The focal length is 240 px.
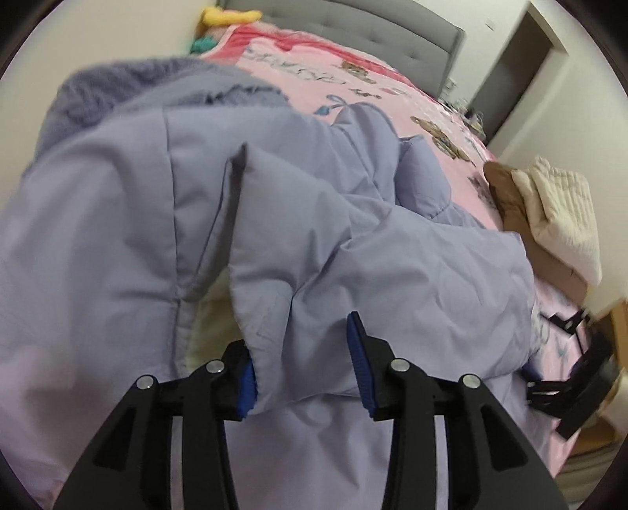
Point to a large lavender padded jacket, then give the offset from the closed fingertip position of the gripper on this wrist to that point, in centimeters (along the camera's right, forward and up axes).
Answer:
(353, 243), offset (2.6, 0.9, 4.7)

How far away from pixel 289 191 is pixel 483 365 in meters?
0.201

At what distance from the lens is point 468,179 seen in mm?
480

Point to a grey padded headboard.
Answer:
(373, 35)

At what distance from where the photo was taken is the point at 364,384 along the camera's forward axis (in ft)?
0.256

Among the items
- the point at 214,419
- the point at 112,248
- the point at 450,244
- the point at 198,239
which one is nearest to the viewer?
the point at 214,419

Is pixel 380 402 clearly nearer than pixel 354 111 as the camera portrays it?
Yes

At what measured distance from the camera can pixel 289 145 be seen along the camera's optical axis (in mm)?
146

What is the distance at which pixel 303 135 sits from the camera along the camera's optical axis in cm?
15.9

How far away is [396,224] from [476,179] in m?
0.555

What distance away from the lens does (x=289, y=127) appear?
14.6cm

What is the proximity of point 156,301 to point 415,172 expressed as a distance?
28.6 cm

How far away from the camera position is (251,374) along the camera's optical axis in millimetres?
84

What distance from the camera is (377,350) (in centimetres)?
8.9

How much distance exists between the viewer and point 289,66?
0.581m

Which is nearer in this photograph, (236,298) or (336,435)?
(236,298)

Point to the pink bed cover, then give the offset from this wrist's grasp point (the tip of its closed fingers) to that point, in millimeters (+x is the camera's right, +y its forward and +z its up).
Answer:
(353, 93), offset (125, 430, 528)

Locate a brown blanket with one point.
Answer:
(537, 259)

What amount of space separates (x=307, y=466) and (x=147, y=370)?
11.1 cm

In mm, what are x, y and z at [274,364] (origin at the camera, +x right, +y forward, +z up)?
(-16, 101, -44)

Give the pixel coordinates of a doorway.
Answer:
(517, 51)

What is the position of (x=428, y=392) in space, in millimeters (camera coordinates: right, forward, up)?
(37, 62, -40)
